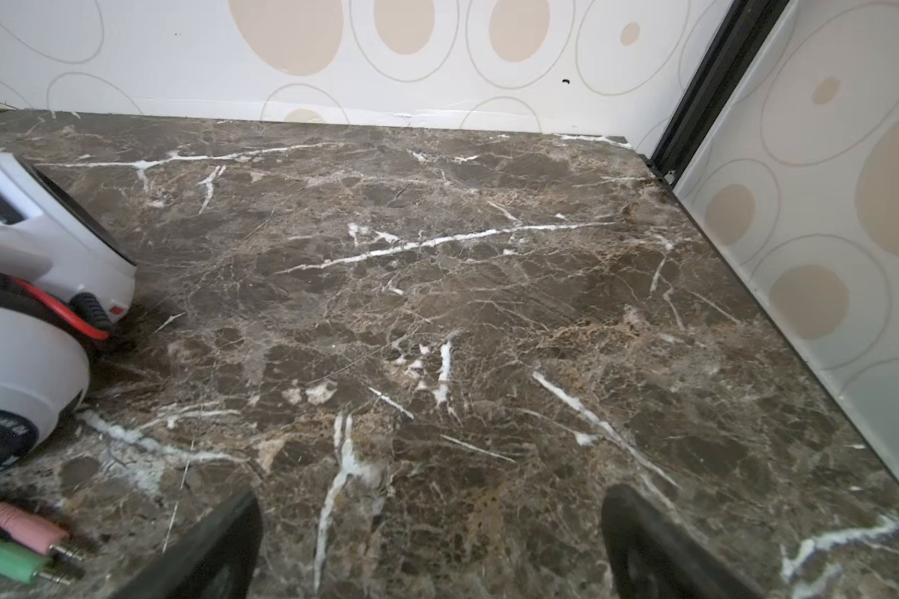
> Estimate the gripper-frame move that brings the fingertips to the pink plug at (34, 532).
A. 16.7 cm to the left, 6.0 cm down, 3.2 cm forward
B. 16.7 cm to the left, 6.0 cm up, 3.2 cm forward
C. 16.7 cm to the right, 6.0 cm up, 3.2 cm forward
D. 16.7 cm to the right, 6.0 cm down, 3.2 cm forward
A. 16.7 cm to the left, 6.0 cm down, 3.2 cm forward
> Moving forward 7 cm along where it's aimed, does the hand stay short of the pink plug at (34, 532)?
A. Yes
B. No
B. No
